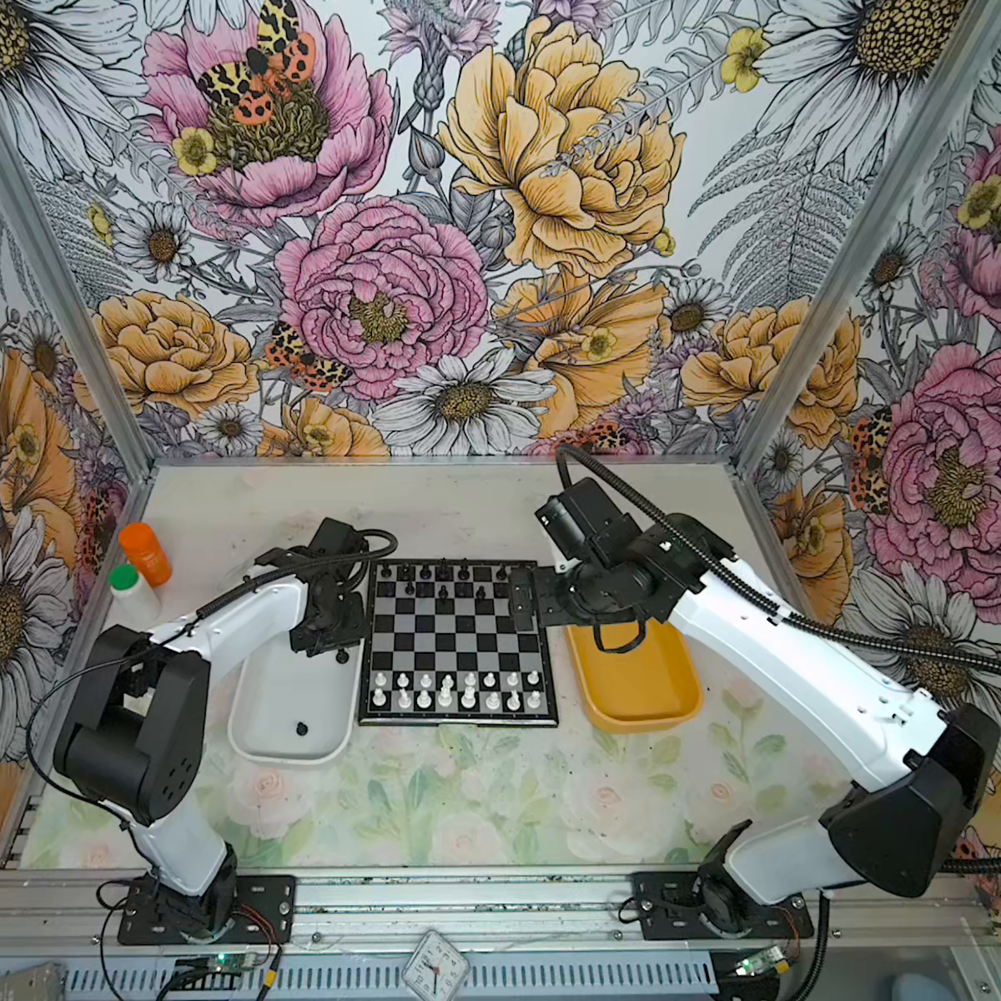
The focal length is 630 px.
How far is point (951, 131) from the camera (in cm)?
80.6
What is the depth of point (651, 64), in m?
0.80
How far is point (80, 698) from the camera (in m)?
0.49
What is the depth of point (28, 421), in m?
0.93
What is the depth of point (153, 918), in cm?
73.9
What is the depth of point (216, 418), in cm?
121.2
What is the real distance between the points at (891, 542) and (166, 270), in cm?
115.5
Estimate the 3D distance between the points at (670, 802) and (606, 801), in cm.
8.5
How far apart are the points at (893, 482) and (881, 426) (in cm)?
8.7
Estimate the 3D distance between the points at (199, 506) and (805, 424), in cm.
109.4
